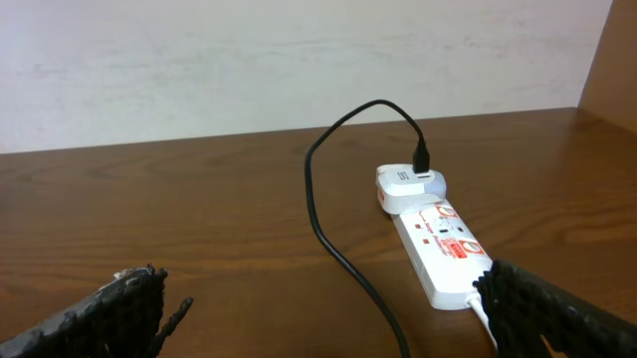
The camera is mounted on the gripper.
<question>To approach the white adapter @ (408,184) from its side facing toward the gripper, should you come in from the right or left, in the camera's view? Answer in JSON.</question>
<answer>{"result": "left"}</answer>
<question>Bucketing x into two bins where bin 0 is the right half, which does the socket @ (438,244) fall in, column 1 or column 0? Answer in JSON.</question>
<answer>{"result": "column 0"}</answer>
